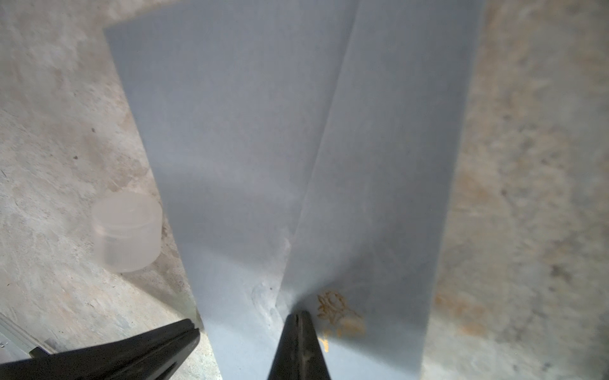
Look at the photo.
What's the distance from my viewpoint to the spot at pixel column 254, row 358? Report lengths in centimetres. 12.2 cm
What's the camera depth reading for the spot at pixel column 311, row 336? Report lengths in centimetres. 7.5 cm
Give me the range from the camera to the spot at pixel column 92, row 107. Report lengths in centimetres. 9.7 cm
From the camera, how far is the spot at pixel column 350, row 260? Report lengths in centimetres. 7.6 cm
Depth estimate for the spot at pixel column 152, row 70, please. Report lengths in centimetres. 7.8 cm
Range to the spot at pixel column 51, row 137? Report lengths in centimetres. 11.7 cm
